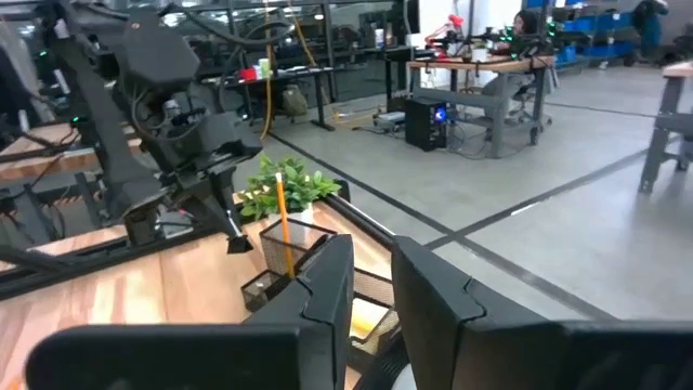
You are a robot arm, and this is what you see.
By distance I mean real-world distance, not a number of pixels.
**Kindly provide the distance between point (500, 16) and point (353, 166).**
2.29 meters

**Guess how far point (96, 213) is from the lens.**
2.16 meters

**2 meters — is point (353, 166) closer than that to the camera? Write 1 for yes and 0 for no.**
0

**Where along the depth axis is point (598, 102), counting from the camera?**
4.56 meters

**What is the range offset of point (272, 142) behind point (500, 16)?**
0.67 meters

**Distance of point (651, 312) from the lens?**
1.51 meters

